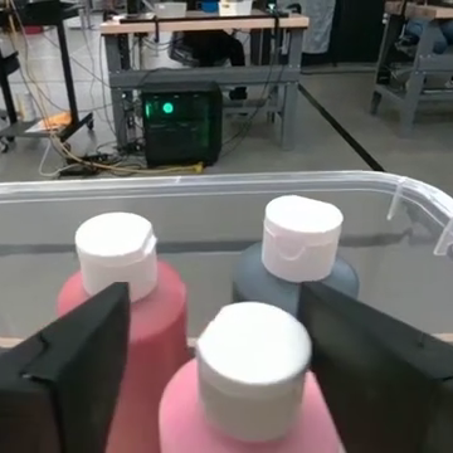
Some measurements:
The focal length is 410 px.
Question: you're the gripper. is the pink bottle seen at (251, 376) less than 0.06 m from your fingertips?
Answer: yes

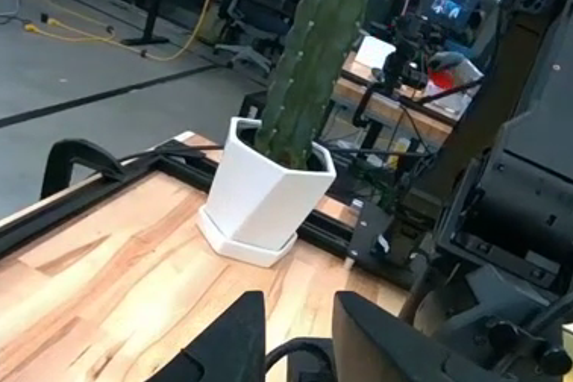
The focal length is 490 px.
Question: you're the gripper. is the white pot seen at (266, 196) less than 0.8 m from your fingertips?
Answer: yes

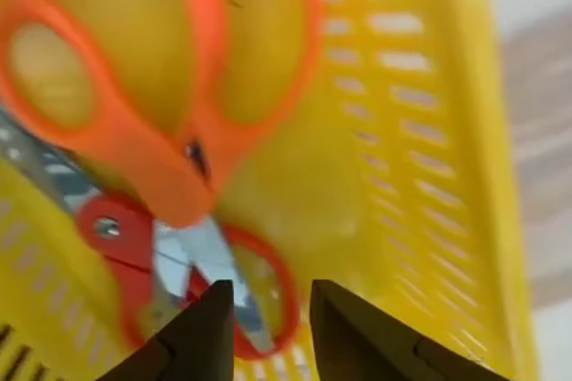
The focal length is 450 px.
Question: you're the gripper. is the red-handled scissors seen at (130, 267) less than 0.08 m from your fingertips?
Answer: yes

